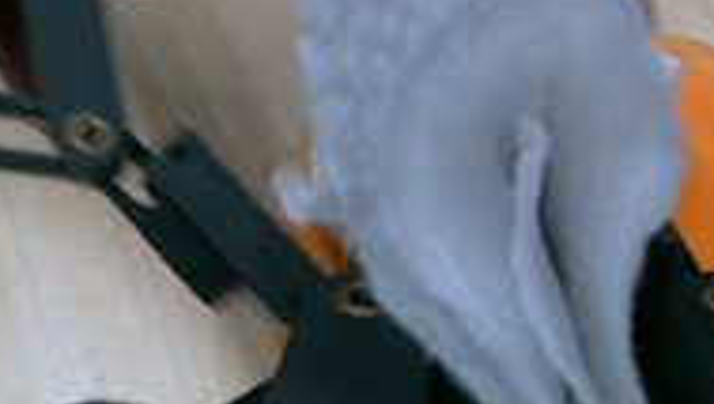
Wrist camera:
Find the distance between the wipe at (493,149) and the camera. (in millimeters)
About 76 mm

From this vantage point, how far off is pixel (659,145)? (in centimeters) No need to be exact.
About 8 cm

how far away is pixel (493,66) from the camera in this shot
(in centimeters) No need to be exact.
About 8 cm

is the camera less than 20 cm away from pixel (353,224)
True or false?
True

